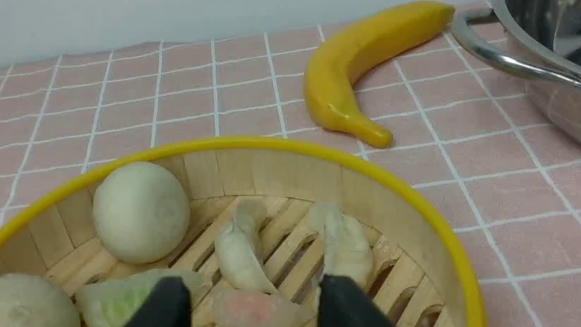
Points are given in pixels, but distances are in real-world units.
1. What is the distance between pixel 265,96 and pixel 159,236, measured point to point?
0.18m
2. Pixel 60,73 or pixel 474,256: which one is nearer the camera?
pixel 474,256
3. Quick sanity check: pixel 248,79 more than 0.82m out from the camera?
no
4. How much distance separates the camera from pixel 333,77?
0.43m
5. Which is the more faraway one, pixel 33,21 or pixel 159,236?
pixel 33,21
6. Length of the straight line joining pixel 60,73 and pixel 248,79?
0.17m
